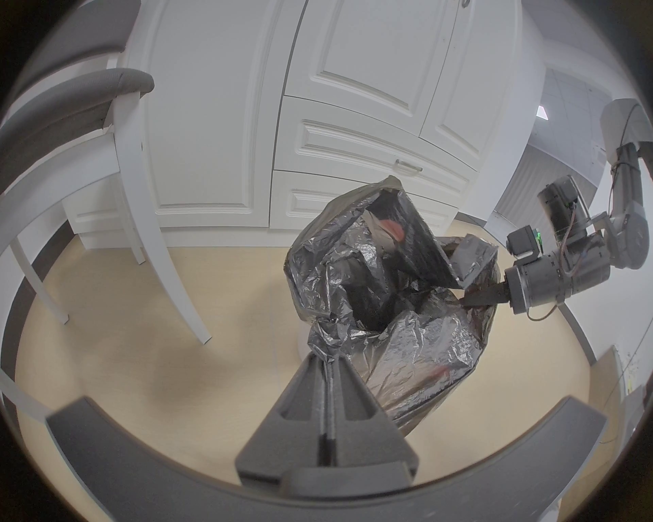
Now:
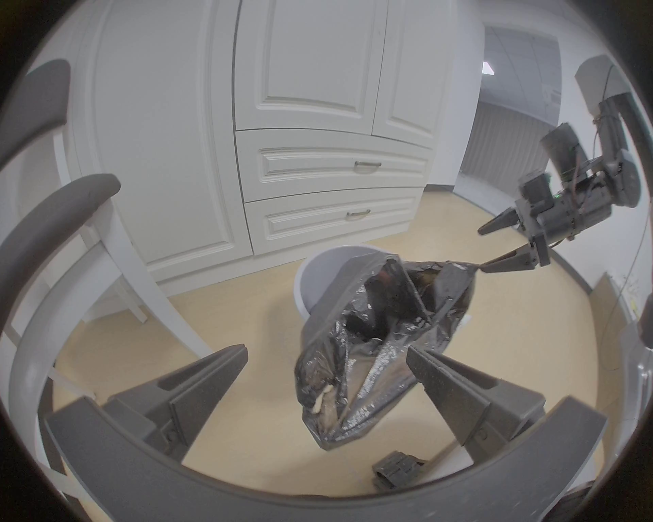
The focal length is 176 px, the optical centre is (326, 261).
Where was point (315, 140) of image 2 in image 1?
[361, 125]
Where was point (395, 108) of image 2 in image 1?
[448, 117]
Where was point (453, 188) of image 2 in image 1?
[485, 224]
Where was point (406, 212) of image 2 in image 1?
[435, 230]
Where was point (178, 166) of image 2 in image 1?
[218, 115]
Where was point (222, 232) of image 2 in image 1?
[244, 194]
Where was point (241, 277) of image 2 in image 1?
[250, 247]
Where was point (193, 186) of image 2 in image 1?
[227, 138]
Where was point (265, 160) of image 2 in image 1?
[305, 131]
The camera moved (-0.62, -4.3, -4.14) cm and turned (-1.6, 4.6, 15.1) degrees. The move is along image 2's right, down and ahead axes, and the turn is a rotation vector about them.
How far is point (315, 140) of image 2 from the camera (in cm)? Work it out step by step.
In image 1: (361, 125)
Lens distortion: too large to triangulate
Depth ~ 41.2 cm
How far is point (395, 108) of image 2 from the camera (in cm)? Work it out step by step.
In image 1: (448, 117)
Lens distortion: too large to triangulate
Depth ~ 44.0 cm
